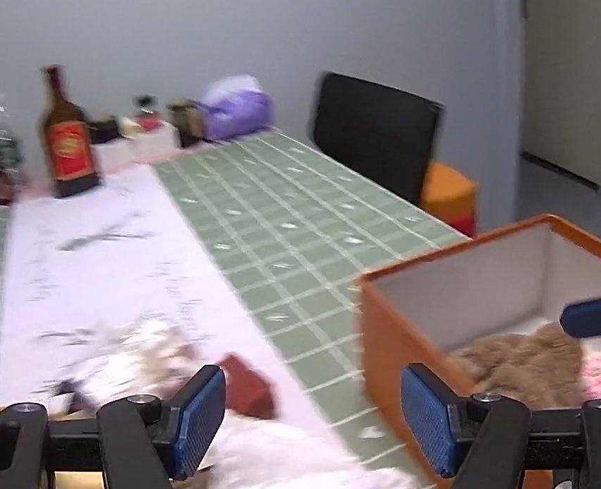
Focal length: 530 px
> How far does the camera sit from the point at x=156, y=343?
384mm.
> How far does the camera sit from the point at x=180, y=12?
1056mm.
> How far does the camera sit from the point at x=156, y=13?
1033mm.
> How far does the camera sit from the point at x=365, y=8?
1239mm.
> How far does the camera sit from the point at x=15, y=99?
968mm.
